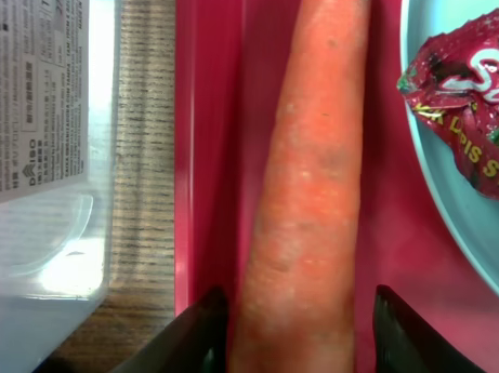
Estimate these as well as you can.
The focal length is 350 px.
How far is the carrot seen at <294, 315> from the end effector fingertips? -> That's about 1.9cm.
